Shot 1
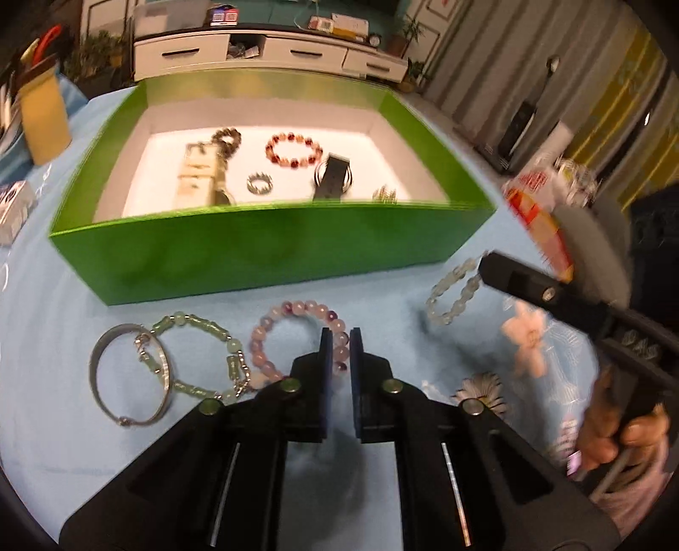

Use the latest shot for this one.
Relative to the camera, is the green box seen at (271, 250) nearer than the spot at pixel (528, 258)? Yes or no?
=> yes
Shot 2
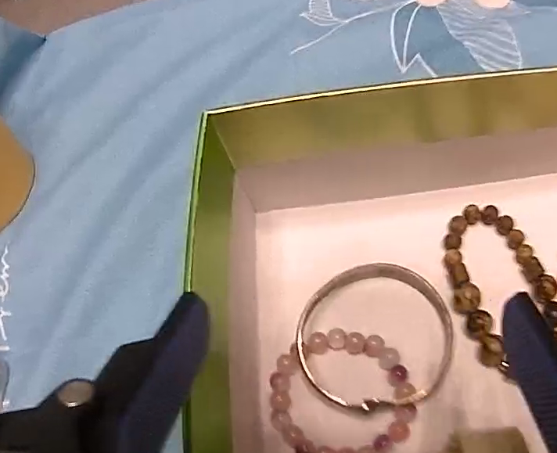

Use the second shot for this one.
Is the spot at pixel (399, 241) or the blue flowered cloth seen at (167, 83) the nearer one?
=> spot at pixel (399, 241)
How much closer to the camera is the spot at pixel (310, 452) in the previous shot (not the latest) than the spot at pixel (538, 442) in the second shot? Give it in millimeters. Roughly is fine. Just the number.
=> 37
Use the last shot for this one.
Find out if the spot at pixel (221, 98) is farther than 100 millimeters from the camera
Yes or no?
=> yes
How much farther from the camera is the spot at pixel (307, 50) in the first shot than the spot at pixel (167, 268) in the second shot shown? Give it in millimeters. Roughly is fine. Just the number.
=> 1061
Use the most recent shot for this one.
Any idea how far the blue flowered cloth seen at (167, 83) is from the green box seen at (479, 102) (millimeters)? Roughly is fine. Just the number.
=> 191
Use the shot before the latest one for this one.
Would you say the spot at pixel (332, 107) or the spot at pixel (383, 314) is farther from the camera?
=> spot at pixel (332, 107)
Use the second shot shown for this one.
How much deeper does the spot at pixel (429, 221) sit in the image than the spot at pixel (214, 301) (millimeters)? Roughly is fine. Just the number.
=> 53
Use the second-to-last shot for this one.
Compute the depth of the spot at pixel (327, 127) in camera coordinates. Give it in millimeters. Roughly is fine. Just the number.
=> 284
